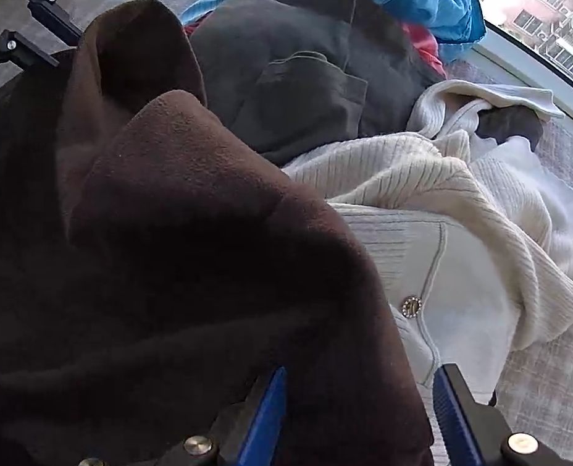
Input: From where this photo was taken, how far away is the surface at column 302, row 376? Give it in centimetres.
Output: 11.7
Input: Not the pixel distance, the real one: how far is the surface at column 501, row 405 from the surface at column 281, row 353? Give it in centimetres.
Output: 23.4
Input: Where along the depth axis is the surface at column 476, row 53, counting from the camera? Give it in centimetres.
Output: 37.5
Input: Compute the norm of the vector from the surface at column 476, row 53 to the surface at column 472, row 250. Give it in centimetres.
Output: 32.0
